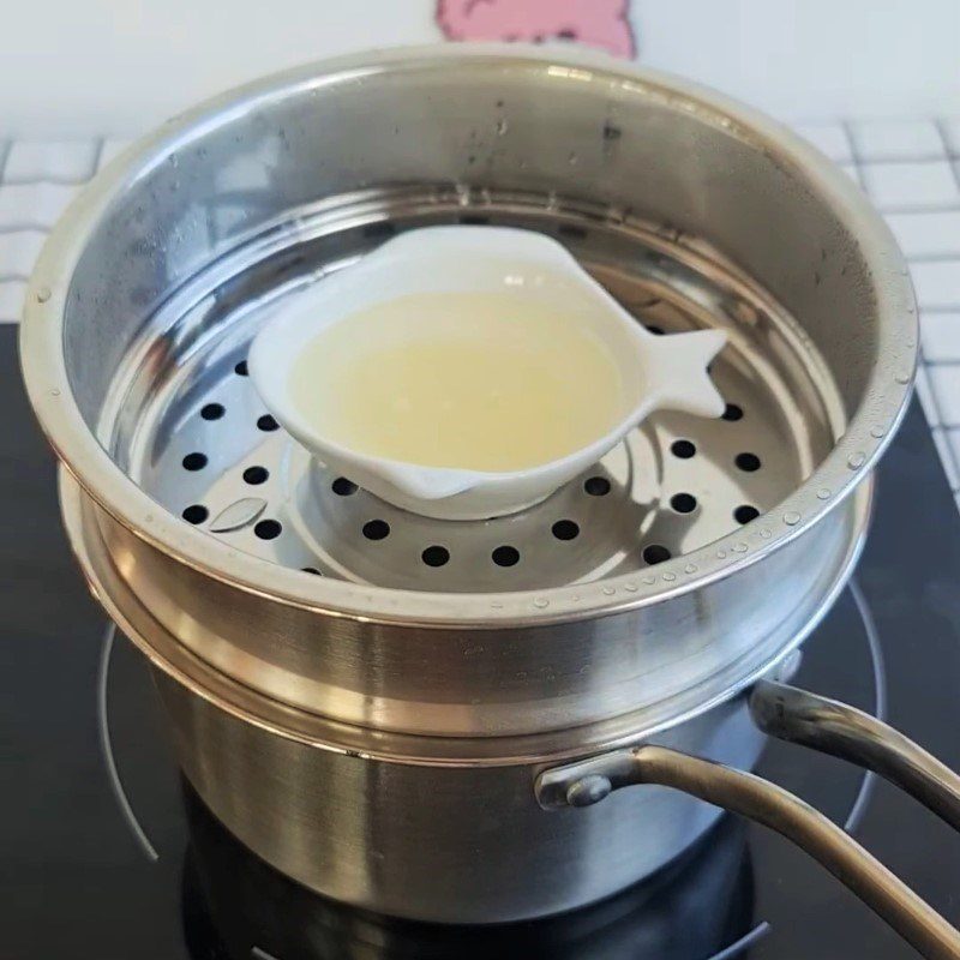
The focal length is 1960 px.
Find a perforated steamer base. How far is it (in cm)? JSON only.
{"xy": [538, 544], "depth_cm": 42.2}
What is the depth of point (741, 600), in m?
0.36
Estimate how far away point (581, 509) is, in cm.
43.0
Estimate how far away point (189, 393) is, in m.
0.46
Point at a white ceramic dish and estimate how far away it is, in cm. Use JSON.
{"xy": [480, 274], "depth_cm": 45.3}
